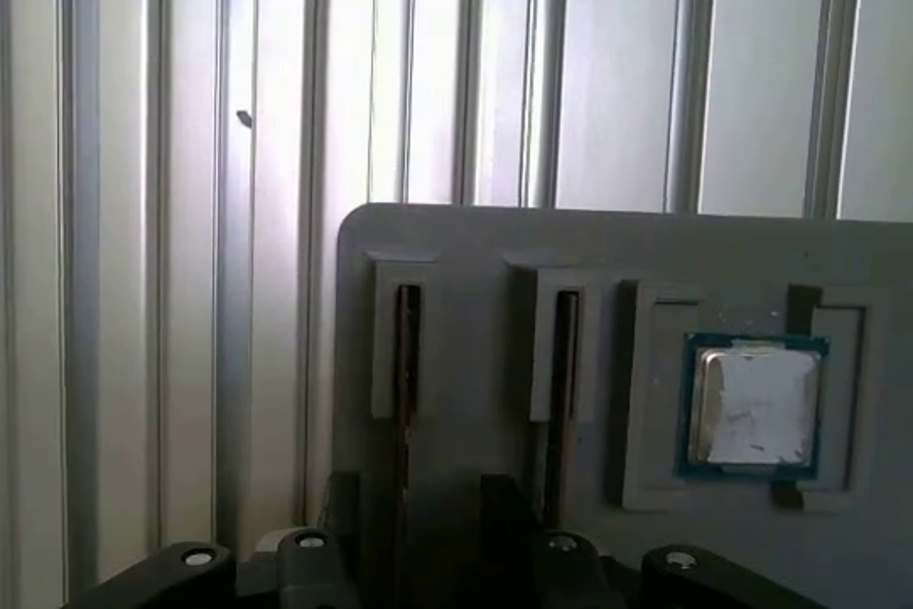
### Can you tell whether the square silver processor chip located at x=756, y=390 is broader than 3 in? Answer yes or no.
No.

